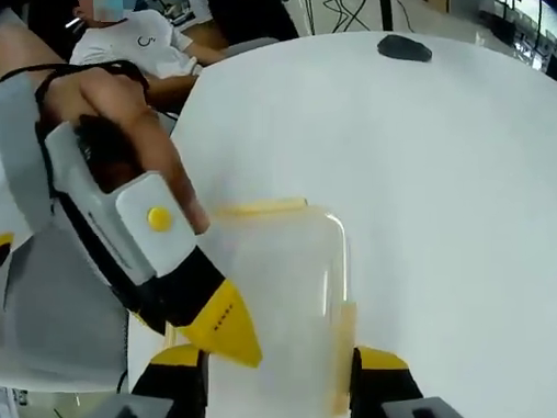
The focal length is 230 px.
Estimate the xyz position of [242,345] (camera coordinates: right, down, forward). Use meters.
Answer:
(-0.015, 0.057, 0.084)

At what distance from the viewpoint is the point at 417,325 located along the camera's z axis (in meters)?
0.144

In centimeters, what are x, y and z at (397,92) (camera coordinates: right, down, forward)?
(16.5, -16.8, 26.4)

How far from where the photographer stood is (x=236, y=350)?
8.2 cm

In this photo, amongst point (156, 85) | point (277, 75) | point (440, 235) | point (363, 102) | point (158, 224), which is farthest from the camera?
point (156, 85)

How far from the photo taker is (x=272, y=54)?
0.410 meters

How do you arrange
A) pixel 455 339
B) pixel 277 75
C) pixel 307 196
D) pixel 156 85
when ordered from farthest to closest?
pixel 156 85 > pixel 277 75 > pixel 307 196 > pixel 455 339

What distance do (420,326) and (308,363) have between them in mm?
98

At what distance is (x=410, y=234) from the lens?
180mm

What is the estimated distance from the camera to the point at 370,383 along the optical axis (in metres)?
0.060

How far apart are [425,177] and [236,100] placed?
30.3 cm

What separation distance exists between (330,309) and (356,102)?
0.833 feet

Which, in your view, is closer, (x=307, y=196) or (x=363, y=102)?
(x=307, y=196)

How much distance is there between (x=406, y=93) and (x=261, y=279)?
30.6cm

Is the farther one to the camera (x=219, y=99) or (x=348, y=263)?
(x=219, y=99)

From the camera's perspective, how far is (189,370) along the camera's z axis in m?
0.066

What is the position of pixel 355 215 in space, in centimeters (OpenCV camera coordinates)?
(7.1, 0.5, 20.4)

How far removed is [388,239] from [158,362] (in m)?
0.189

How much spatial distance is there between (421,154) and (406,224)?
3.51 inches

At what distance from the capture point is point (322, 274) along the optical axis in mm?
187

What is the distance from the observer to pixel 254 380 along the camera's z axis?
0.158 m

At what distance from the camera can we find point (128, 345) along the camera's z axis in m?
0.204

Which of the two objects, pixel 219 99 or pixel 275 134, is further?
pixel 219 99
